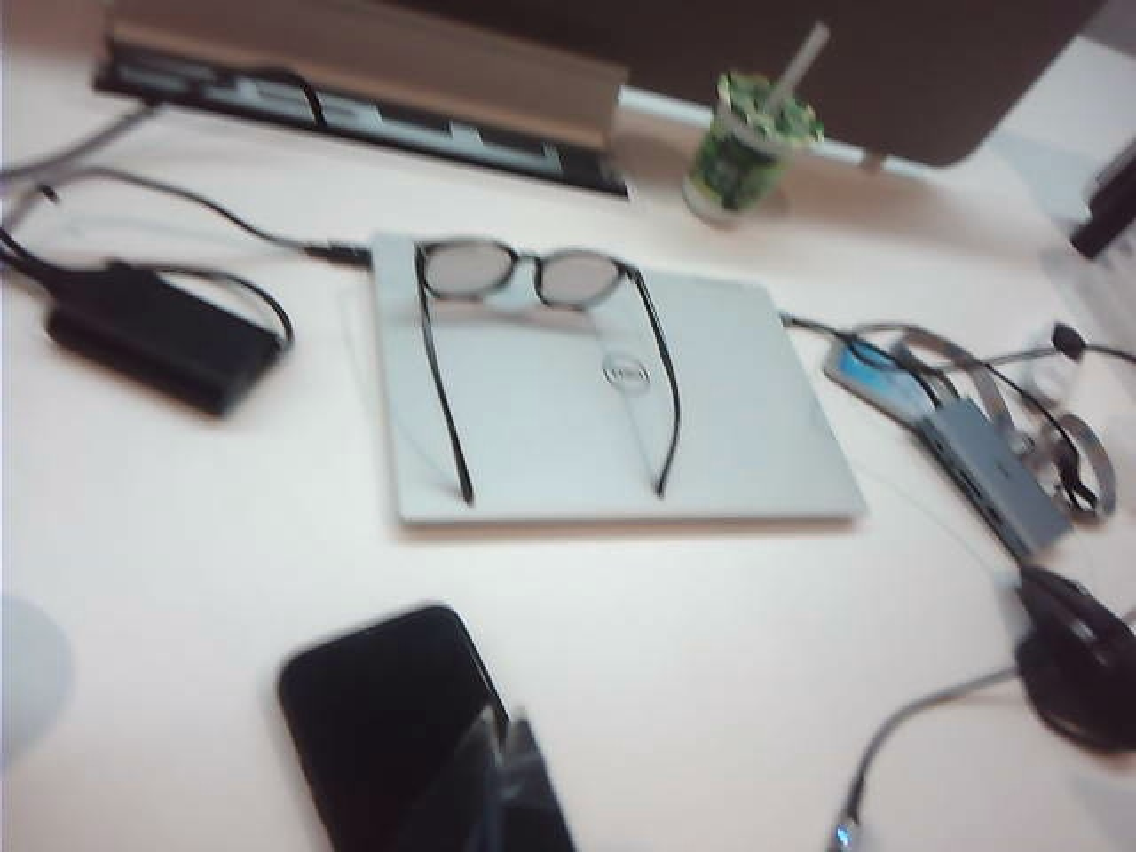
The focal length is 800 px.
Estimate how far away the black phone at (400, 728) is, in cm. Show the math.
True size ~ 8.0 cm
Opposite edges: (302, 767), (494, 692)
Apparent size = sqrt((494 - 302)**2 + (767 - 692)**2) = 206 px
Depth = focal length * true size / apparent size = 800 * 8.0 / 206 = 31.1 cm
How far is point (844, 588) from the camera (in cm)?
47.8
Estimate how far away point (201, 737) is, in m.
0.31
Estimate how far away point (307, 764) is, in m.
0.31
